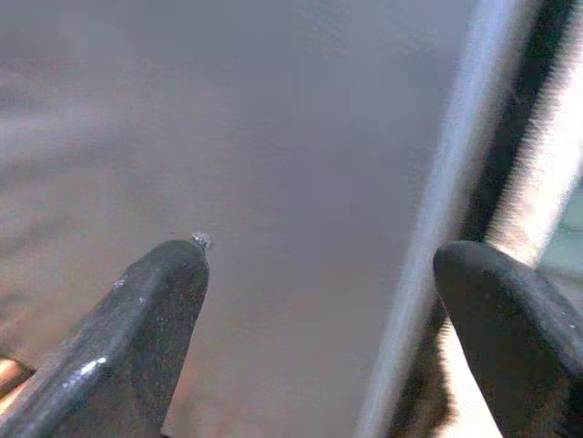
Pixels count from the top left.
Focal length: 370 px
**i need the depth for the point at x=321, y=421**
22.2 cm

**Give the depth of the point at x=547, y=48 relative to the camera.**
12.7 cm

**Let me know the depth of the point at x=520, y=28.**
12.4 cm

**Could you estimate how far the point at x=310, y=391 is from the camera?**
21.5 cm

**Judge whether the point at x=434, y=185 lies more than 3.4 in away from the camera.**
Yes

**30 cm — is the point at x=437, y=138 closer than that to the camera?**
Yes

